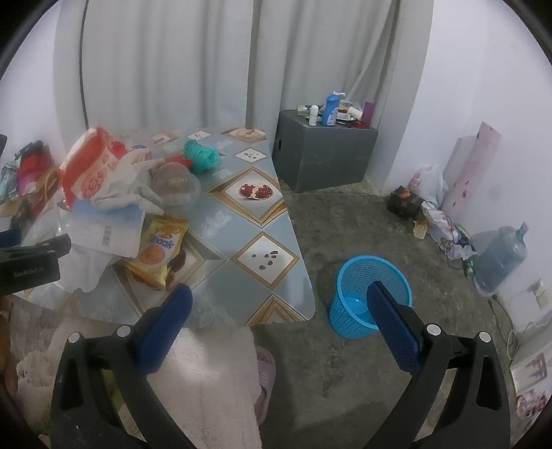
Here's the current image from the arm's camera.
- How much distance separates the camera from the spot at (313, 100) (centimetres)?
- From where the picture was taken, the spot at (313, 100) is about 115.3cm away.
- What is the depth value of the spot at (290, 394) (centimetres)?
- The spot at (290, 394) has a depth from the camera of 49.7cm.
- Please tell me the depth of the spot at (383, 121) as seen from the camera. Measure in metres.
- The spot at (383, 121) sits 1.163m from the camera.
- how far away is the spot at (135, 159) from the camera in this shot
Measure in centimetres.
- Seen from the camera, the spot at (135, 159) lies at a depth of 27.3cm.
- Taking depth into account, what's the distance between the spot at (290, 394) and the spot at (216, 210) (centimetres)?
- Between the spot at (290, 394) and the spot at (216, 210), the distance is 57.4cm.
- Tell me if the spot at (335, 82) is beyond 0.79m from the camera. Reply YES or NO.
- YES
